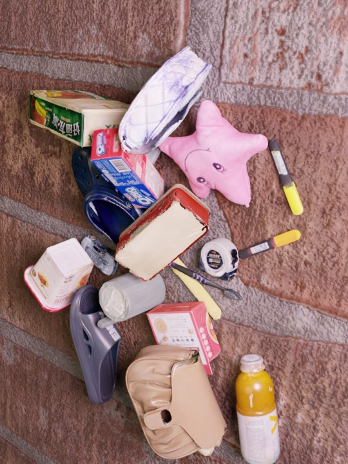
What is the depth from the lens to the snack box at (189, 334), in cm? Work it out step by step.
Edge pixels: (147, 313), (211, 374)
Physical size parallel to the image plane ≈ 16.5 cm
Size in pixels = √((211 − 147)² + (374 − 313)²) = 88 px
Focal length ≈ 590 px
Depth = focal length × physical size ÷ size in pixels = 590 × 16.5 ÷ 88 = 110.6 cm
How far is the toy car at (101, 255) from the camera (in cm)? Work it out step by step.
Edge pixels: (87, 235), (113, 274)
Physical size parallel to the image plane ≈ 9.6 cm
Size in pixels = √((113 − 87)² + (274 − 235)²) = 47 px
Depth = focal length × physical size ÷ size in pixels = 590 × 9.6 ÷ 47 = 120.5 cm
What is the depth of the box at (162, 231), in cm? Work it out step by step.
Edge pixels: (125, 267), (200, 200)
Physical size parallel to the image plane ≈ 17.4 cm
Size in pixels = √((200 − 125)² + (267 − 200)²) = 101 px
Depth = focal length × physical size ÷ size in pixels = 590 × 17.4 ÷ 101 = 101.6 cm
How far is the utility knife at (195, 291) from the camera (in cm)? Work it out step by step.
Edge pixels: (174, 261), (220, 318)
Physical size parallel to the image plane ≈ 13.3 cm
Size in pixels = √((220 − 174)² + (318 − 261)²) = 73 px
Depth = focal length × physical size ÷ size in pixels = 590 × 13.3 ÷ 73 = 107.5 cm
